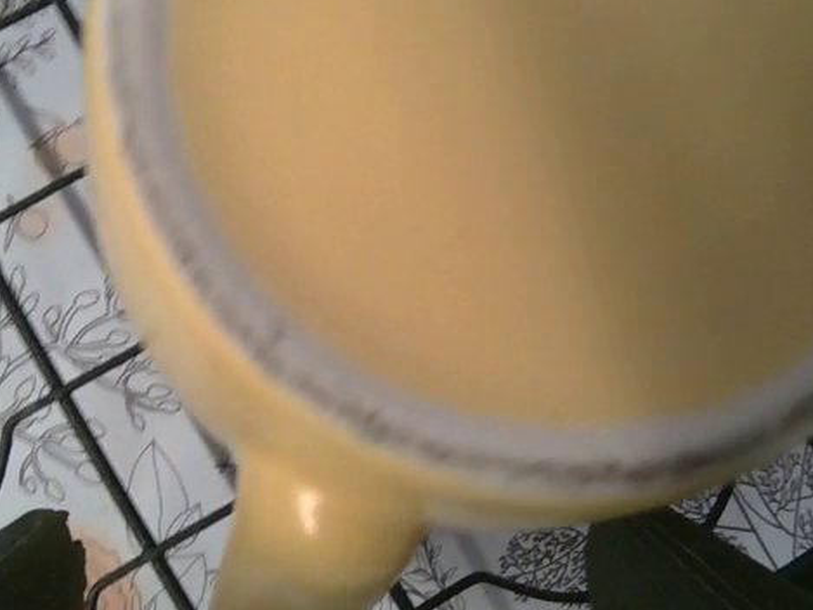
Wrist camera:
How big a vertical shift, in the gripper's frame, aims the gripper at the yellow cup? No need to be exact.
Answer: Roughly 4cm up.
